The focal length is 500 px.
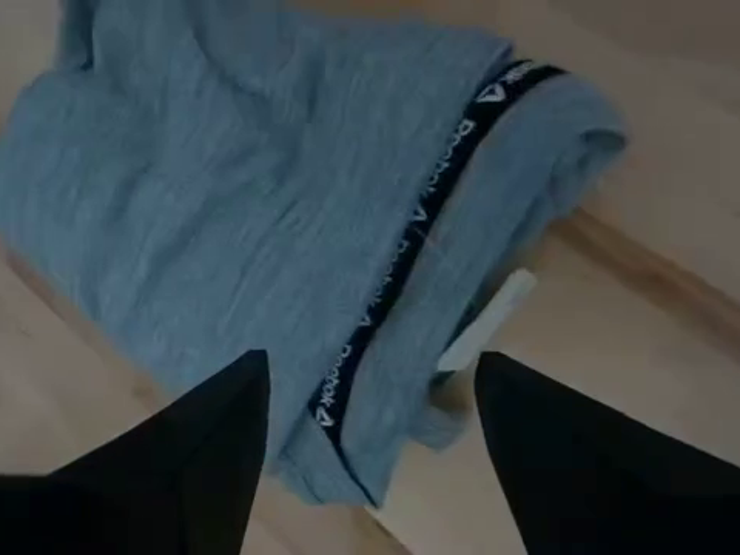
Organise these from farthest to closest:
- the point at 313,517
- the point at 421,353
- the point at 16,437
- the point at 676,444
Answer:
the point at 16,437, the point at 313,517, the point at 421,353, the point at 676,444

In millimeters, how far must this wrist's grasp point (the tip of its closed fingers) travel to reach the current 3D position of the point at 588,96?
94

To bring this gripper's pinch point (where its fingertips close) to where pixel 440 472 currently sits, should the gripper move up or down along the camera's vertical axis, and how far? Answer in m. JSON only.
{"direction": "down", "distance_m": 0.057}

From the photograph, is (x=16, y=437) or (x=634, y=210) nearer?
(x=634, y=210)

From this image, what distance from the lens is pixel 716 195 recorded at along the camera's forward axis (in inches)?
6.22

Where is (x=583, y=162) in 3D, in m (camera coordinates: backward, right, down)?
(-0.150, 0.061, -0.033)

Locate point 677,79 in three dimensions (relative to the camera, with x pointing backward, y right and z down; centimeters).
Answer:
(-15.7, 9.2, -5.9)

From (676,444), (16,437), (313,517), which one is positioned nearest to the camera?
(676,444)

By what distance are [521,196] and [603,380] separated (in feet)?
0.244

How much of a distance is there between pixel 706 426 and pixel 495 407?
0.110m

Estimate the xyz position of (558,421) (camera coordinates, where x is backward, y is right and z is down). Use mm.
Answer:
(-77, 28, 21)

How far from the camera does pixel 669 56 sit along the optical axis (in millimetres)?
157

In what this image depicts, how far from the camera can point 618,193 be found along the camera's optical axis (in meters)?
0.166

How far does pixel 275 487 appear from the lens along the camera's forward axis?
22.2 centimetres

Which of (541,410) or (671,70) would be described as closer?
(541,410)

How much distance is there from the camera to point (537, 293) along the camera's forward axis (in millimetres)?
177

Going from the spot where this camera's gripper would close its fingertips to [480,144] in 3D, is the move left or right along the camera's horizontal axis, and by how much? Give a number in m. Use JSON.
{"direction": "right", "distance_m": 0.030}

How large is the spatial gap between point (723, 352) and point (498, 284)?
69 millimetres

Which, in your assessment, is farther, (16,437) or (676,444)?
(16,437)

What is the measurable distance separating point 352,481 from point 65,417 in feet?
0.633

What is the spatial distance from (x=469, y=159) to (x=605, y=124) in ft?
0.120

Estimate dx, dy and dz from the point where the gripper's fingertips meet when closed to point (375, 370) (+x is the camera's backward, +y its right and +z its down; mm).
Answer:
(-45, 0, 9)

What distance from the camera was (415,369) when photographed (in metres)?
0.151

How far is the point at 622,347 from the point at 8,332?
304 millimetres

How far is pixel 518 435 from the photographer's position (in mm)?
88

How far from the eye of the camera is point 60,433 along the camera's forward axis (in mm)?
264

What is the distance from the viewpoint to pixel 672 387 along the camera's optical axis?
16.8cm
